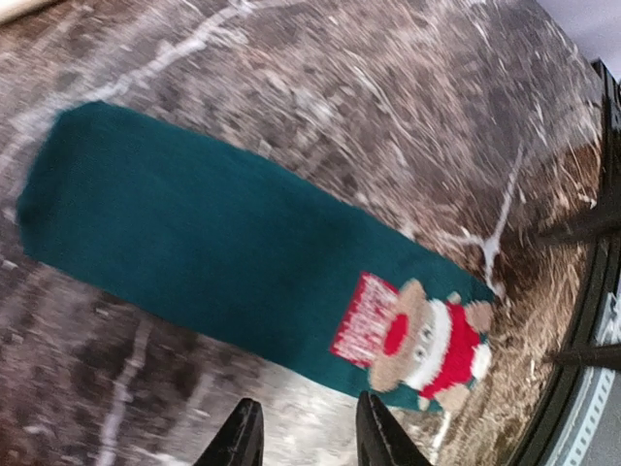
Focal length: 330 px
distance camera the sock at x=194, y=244 135 millimeters.
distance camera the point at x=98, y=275 126 millimeters.
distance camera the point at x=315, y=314 140 millimeters.
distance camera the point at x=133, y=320 130 millimeters.
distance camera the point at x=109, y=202 129 millimeters.
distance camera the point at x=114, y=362 124 millimeters.
